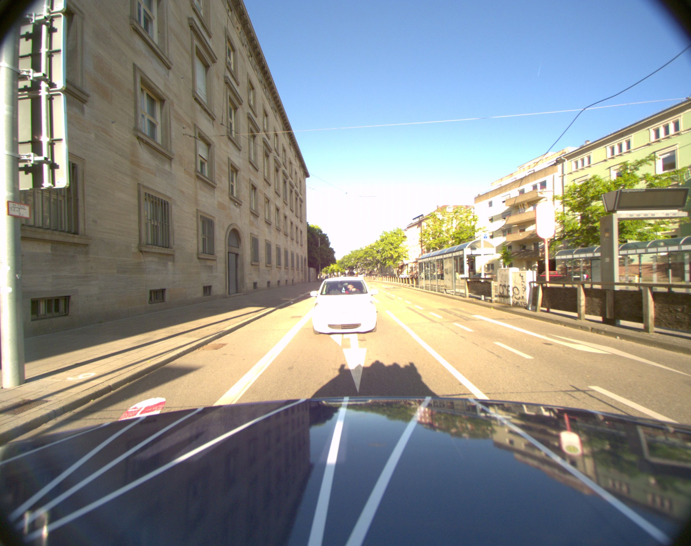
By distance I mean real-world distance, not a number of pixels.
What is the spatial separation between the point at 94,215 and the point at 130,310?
317cm

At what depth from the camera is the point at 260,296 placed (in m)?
17.3

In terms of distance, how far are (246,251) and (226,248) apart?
3167 millimetres

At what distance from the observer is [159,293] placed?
978cm

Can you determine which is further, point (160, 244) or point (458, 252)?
point (458, 252)

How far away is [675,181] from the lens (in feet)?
72.7

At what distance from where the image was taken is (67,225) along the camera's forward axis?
660 cm

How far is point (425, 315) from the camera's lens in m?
9.14

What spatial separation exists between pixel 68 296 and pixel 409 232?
237 feet

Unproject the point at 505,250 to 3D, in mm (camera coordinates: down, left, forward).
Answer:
(-3676, -23103, 35343)

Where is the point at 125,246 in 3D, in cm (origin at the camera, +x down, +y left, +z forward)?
(-98, 743, 815)

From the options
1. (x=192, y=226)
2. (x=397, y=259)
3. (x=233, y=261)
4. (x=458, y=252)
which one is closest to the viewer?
(x=192, y=226)

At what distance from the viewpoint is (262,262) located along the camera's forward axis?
21151 millimetres

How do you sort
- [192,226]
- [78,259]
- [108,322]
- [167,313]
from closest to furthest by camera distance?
[78,259] → [108,322] → [167,313] → [192,226]

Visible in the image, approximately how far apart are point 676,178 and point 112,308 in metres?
39.0

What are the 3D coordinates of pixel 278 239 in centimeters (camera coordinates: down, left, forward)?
(-386, 732, 2620)

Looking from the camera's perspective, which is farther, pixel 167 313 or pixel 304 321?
pixel 167 313

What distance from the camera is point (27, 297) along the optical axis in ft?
18.5

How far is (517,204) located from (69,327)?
154 ft

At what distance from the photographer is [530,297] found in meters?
8.31

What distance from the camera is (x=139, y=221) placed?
8688 mm

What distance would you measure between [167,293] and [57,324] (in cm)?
381

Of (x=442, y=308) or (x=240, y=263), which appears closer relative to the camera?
(x=442, y=308)
